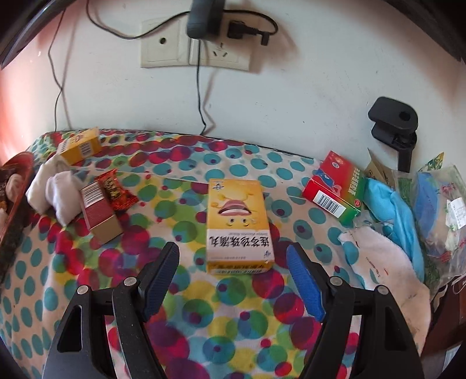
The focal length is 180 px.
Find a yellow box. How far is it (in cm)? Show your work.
Location: (239, 226)
Opposite edges: (206, 226), (269, 226)
Span in the image = 269 - 206 = 63 px
Actual span ~ 5.0 cm
Depth = focal length * actual span / span in the image = 180 * 5.0 / 63 = 14.3 cm
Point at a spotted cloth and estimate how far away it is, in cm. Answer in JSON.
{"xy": [233, 335], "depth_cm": 10.8}
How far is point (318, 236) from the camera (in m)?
0.178
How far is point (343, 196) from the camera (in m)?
0.183
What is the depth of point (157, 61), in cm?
19.1
